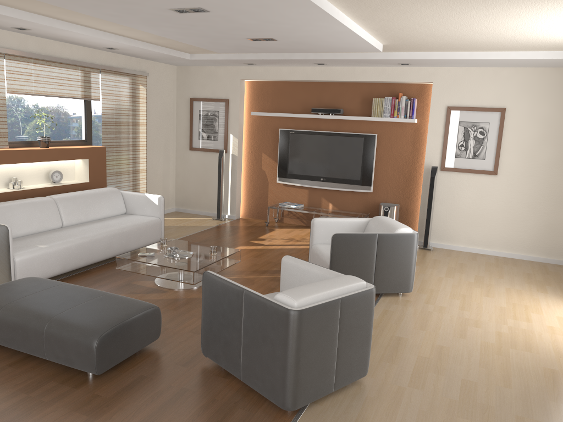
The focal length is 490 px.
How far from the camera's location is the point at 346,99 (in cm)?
748

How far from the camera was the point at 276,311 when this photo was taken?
9.01 feet

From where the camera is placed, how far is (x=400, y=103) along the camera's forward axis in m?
7.01

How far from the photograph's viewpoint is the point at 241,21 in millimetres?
4259

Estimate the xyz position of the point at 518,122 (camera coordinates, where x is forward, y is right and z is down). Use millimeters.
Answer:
(6379, 3104, -1162)

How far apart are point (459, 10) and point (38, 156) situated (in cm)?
485

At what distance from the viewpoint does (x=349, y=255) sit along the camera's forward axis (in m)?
4.66

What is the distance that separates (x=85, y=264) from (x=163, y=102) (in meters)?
3.78

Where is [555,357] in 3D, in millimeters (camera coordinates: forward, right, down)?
(3720, 2087, 1122)

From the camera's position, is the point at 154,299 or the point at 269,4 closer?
the point at 269,4

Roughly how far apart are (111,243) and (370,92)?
14.1 ft

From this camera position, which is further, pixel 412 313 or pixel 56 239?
pixel 56 239

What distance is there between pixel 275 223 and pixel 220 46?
322cm

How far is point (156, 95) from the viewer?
7.91 meters

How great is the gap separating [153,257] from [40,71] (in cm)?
288

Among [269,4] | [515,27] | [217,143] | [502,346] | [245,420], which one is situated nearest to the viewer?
[245,420]

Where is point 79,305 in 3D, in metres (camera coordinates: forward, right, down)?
(3.38, -1.40, 0.65)

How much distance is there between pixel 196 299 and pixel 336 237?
1.44m

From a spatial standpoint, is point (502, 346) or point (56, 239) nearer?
point (502, 346)

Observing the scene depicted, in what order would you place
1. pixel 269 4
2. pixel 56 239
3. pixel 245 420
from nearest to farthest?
pixel 245 420
pixel 269 4
pixel 56 239

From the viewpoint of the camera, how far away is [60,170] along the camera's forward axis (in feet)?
21.3

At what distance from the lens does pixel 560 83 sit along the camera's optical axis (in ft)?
20.1

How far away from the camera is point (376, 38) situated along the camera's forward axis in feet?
17.0
